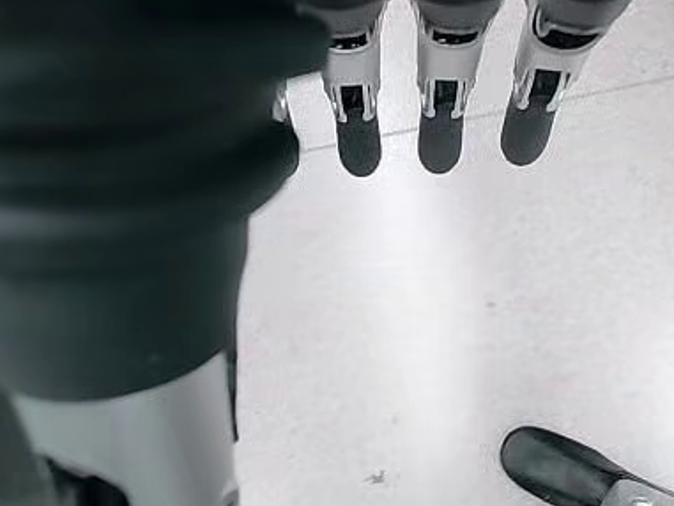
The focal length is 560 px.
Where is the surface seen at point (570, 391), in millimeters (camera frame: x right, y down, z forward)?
(242, 144, 557)

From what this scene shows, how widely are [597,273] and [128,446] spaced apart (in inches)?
23.57

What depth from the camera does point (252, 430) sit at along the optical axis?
24.39 inches

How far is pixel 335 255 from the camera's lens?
2.160 ft

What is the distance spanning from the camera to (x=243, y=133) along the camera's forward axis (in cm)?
6.1

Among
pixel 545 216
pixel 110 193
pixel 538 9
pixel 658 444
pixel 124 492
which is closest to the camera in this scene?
pixel 110 193

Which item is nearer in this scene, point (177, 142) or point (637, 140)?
point (177, 142)

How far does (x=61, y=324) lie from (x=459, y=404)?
56.1cm

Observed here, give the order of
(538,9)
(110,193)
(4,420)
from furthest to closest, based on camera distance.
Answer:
(4,420) → (538,9) → (110,193)

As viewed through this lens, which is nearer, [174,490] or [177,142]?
[177,142]

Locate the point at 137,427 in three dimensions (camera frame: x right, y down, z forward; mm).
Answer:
(-25, 22, 71)

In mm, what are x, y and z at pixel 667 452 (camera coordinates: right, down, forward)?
(326, 196, 521)

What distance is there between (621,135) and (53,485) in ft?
2.213

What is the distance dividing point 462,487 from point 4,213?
577 millimetres

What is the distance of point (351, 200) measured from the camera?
0.674 meters

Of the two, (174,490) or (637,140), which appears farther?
(637,140)

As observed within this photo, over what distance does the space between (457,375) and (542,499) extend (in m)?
0.147

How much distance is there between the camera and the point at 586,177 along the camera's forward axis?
24.40 inches

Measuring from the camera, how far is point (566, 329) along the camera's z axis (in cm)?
57.6

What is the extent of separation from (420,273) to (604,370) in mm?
218

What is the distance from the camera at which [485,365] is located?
1.912 feet

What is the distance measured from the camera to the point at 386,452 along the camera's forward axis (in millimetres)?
579

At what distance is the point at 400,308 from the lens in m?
0.621
